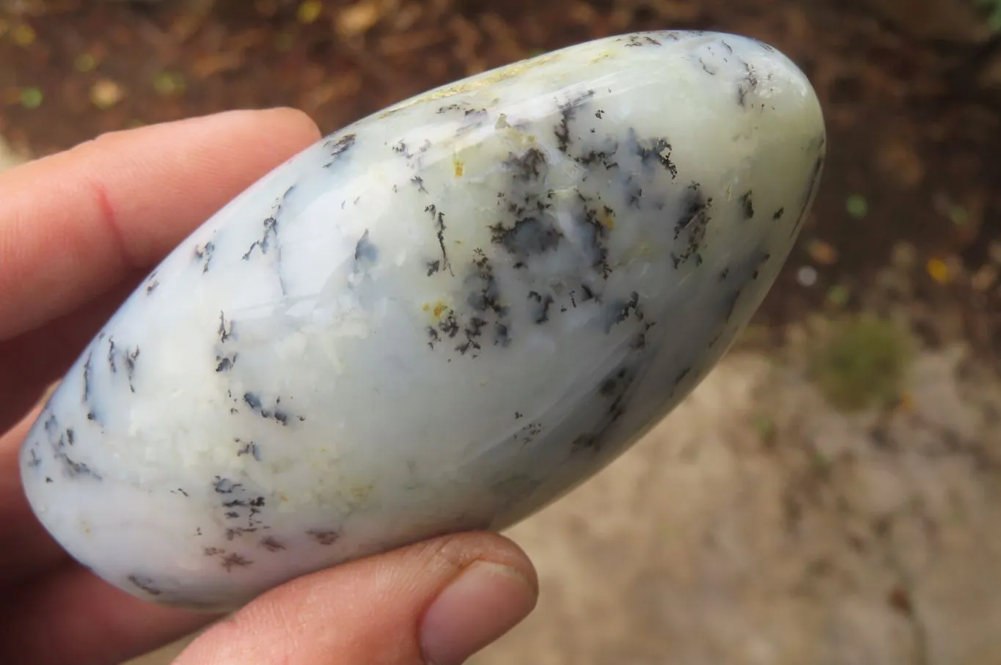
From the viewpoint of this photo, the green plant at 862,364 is 1.40m away.
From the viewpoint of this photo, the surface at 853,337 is 1.41m away.
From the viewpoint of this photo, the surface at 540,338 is 0.61m away.
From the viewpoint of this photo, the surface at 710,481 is 1.35m away.
